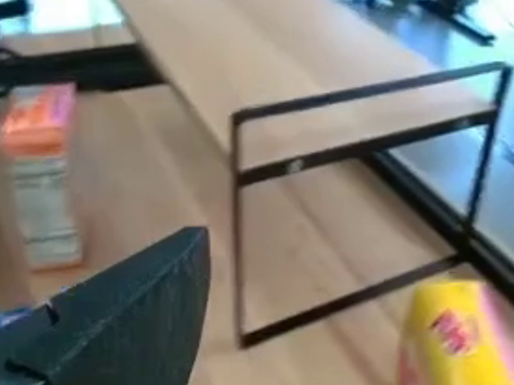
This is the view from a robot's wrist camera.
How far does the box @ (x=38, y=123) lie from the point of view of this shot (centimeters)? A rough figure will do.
41 centimeters
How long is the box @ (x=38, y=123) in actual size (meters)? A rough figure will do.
0.14 meters
